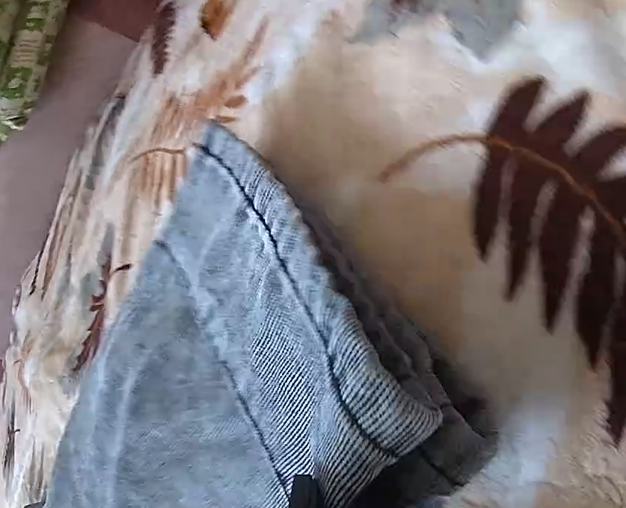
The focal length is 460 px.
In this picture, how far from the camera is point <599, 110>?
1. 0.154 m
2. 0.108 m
2.
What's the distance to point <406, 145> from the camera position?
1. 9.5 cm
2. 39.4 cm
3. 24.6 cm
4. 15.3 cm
4.
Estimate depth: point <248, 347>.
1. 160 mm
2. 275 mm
1.
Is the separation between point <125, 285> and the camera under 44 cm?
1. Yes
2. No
1.
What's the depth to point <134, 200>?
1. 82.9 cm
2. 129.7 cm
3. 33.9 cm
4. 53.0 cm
3.
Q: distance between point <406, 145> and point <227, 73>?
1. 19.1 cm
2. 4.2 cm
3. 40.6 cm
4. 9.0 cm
1.
